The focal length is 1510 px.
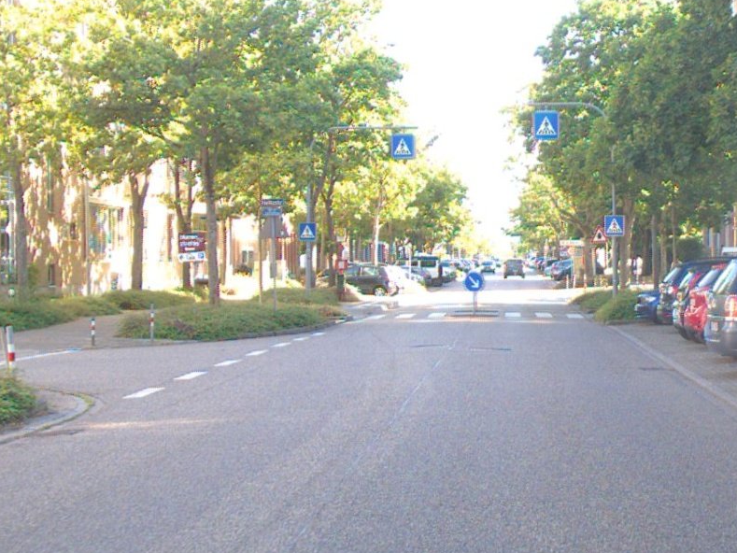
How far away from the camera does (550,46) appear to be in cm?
6209

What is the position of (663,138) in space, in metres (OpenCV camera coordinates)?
(7.71, -3.45, 38.92)

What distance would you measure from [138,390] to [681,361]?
8.61 m

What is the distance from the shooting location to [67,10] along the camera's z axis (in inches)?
1661

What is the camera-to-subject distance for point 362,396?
1842 cm

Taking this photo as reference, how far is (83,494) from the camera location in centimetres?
1129

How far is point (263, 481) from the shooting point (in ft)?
37.4

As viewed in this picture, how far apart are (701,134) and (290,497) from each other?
103 feet

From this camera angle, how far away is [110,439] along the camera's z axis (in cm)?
1521

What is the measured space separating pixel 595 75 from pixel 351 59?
501 inches

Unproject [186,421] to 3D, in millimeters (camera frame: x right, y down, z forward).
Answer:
(-1942, 1494, 16732)

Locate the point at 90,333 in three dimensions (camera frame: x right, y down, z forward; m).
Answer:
(-6.89, 1.35, 39.00)

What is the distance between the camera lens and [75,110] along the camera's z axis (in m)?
44.0

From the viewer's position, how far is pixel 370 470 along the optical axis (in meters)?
11.7

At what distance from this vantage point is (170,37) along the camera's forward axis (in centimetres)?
4390

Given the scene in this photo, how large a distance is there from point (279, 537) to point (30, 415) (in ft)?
30.2

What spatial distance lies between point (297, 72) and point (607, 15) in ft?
73.5
